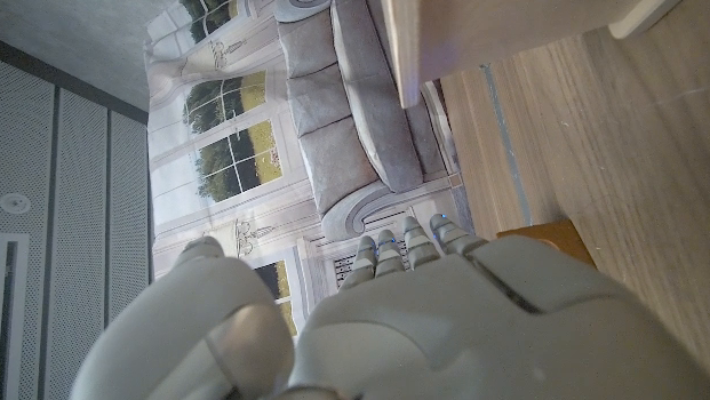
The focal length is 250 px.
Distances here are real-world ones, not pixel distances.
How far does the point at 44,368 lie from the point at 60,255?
38.6 cm

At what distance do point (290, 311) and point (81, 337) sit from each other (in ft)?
3.614

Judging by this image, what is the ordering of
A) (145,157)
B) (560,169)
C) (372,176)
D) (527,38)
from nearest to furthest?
(527,38) → (560,169) → (372,176) → (145,157)

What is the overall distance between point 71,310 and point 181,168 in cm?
86.8

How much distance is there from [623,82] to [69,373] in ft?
5.426

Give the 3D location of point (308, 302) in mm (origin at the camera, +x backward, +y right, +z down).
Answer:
(-581, -110, 219)

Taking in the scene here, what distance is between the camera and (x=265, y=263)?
24.71 inches

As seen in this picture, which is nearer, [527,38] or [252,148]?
[527,38]

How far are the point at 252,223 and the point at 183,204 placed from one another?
227 mm

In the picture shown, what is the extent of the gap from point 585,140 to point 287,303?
0.585 meters

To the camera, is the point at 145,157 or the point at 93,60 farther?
the point at 145,157

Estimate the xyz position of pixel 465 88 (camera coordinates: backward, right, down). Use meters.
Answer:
(-0.428, 0.180, -0.167)

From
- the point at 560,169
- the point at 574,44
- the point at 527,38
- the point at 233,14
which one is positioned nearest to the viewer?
the point at 527,38

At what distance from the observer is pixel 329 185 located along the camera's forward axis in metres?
0.620

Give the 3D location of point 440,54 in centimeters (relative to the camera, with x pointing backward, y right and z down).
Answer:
(-11.6, 3.8, -5.9)

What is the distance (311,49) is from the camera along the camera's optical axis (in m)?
0.736

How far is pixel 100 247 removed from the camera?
1105mm

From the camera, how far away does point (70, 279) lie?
3.296 ft

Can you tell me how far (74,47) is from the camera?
40.96 inches

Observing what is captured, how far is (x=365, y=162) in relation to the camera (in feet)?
1.982

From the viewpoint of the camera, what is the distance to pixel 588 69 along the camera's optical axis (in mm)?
163

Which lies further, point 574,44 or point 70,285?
point 70,285

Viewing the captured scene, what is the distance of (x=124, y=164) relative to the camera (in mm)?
1260
